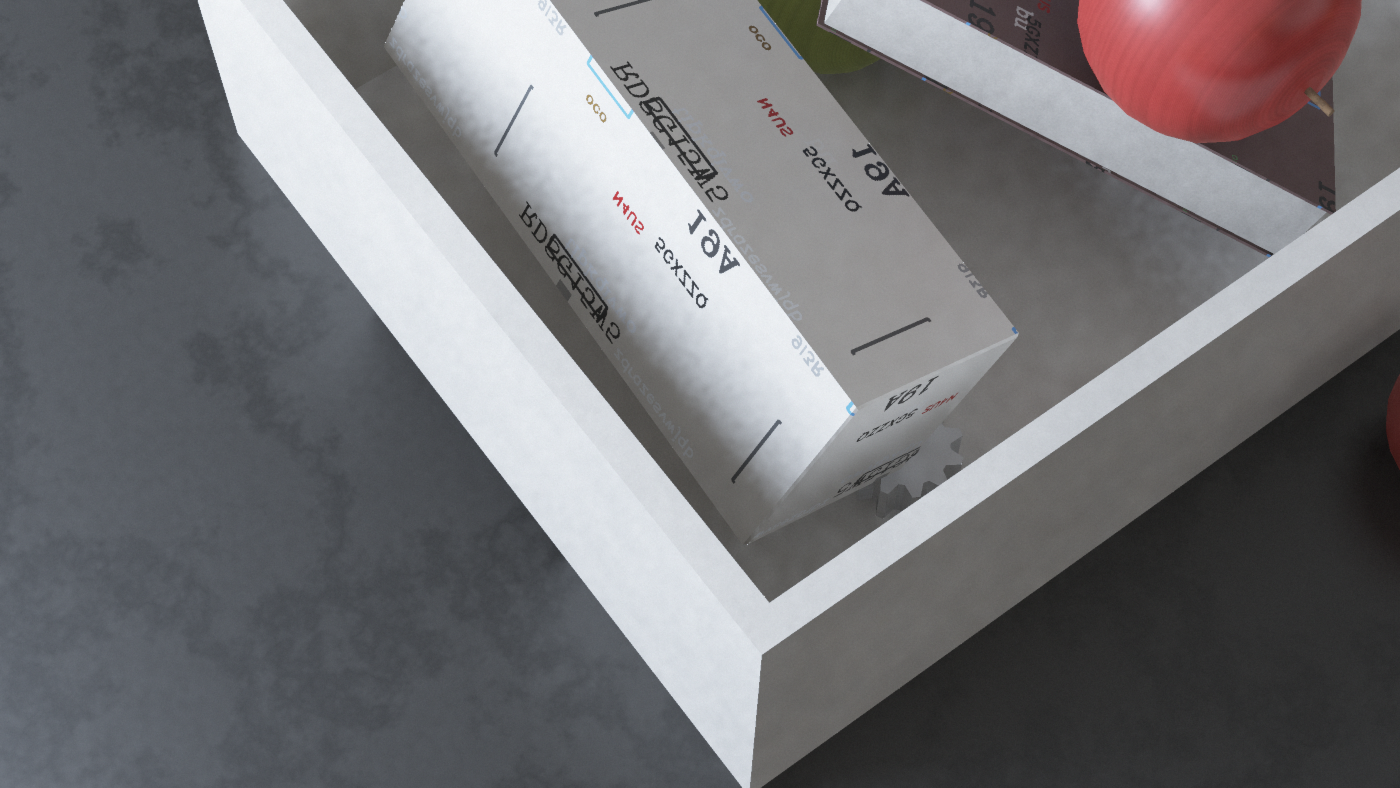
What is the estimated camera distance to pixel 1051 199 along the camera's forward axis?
803mm

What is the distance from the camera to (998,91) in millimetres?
726

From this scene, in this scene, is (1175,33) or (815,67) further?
(815,67)

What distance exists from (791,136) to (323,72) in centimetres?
14.0

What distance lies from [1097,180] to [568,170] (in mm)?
211

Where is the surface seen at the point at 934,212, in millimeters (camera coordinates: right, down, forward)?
(81, -63, 800)

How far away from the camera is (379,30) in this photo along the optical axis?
31.66 inches

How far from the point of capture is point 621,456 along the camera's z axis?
2.054 ft

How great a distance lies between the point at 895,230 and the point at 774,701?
0.144 meters

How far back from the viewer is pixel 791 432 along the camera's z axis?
2.158 ft

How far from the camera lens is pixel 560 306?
782mm

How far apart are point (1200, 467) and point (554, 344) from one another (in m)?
0.235

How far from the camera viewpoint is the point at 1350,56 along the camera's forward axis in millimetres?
832

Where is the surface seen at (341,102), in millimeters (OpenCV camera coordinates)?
(-105, -86, 678)

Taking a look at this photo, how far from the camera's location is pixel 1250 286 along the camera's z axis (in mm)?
652

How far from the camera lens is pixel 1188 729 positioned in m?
0.718

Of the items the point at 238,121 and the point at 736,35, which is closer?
the point at 736,35

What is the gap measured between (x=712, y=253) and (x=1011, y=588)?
149mm

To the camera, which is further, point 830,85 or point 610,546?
point 830,85

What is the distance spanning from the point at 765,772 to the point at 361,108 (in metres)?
0.232

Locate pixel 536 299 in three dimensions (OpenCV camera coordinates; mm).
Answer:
(-55, -32, 783)
